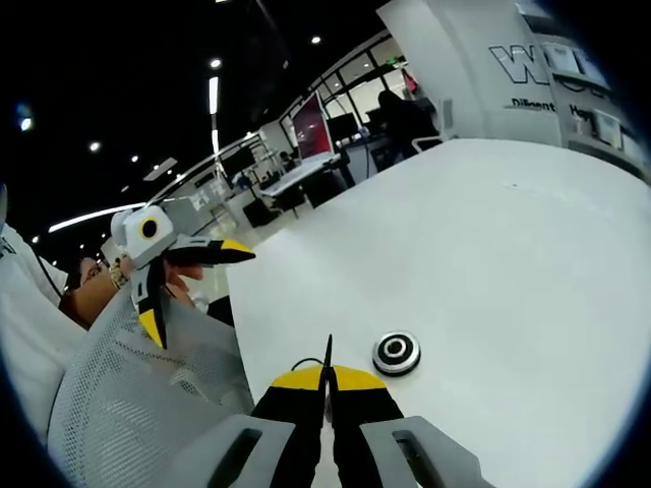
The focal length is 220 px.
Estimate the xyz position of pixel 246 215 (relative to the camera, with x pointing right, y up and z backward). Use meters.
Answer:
(-1.367, 0.725, -3.370)

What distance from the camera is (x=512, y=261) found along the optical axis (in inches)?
7.54

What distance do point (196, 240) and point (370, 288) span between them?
241mm

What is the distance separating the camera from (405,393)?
5.71 inches

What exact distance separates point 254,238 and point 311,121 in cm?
260.1

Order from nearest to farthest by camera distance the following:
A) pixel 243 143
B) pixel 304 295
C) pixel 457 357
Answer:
pixel 457 357 → pixel 304 295 → pixel 243 143

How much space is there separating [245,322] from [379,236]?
0.866ft

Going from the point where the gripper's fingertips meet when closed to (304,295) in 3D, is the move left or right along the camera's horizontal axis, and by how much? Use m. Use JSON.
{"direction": "left", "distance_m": 0.039}

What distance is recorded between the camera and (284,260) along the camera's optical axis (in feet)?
1.41

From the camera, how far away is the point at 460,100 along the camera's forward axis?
1.23 m

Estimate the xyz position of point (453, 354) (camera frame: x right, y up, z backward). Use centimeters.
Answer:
(11.0, -8.5, -15.3)

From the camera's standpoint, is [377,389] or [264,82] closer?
[377,389]

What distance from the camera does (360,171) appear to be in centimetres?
191.8

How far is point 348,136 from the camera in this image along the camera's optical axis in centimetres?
236.8

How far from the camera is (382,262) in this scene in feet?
0.98

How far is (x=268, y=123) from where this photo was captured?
437.7 cm

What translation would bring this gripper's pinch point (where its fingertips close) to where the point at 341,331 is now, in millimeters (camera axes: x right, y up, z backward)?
(10, -21, -105)

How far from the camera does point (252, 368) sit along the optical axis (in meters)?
0.23

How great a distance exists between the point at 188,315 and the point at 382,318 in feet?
0.86

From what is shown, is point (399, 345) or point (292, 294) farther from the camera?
point (292, 294)

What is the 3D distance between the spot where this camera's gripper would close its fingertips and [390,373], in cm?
7.7

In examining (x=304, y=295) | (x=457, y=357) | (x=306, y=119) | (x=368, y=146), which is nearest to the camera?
(x=457, y=357)

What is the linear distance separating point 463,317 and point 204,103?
156.42 inches

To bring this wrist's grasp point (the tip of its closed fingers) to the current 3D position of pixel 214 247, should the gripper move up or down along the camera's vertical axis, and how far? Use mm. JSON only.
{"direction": "up", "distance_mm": 75}

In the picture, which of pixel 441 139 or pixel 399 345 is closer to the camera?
pixel 399 345

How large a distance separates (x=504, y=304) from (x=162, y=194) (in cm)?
586.4

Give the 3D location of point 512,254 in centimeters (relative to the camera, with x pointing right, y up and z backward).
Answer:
(23.3, 0.5, -19.9)
